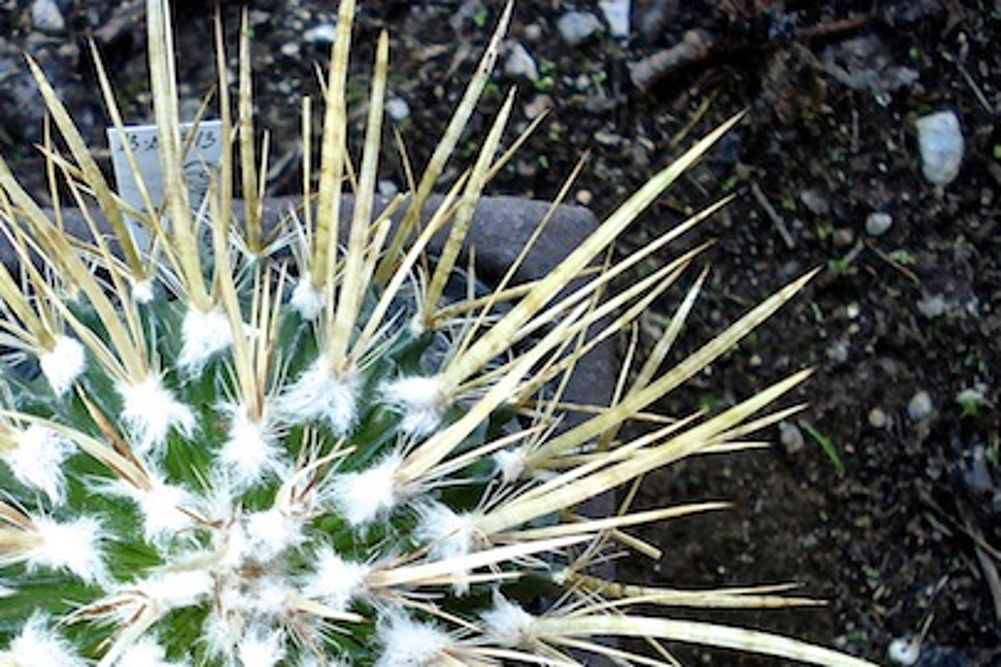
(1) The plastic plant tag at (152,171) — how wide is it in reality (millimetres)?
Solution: 15 millimetres
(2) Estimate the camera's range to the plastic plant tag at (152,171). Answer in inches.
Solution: 12.3 inches
